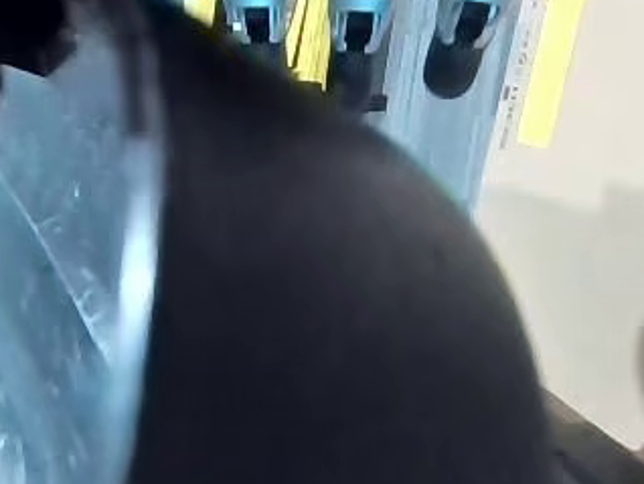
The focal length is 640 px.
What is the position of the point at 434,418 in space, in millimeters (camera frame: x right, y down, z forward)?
(12, 19, 73)

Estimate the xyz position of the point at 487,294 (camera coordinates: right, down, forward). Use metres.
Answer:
(0.021, 0.007, 0.085)

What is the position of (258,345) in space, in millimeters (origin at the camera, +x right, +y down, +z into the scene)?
(-6, 10, 62)

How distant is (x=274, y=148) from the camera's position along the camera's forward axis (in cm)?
7.0

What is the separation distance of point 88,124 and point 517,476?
0.206 feet

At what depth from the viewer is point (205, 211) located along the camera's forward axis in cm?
6.2

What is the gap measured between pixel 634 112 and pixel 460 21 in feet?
0.883

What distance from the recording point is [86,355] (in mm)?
90

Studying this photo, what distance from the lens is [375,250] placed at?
75 mm

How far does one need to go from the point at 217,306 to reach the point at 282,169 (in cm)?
1.8

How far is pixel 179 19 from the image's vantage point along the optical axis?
6.6 centimetres

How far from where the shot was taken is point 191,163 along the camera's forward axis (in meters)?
0.061

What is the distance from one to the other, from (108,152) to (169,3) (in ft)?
0.058

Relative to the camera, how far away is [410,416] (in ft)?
0.233

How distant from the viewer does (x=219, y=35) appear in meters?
0.071

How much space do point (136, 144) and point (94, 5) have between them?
1.5 centimetres

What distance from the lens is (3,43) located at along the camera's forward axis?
5.8 centimetres

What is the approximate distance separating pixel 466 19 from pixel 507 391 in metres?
0.081
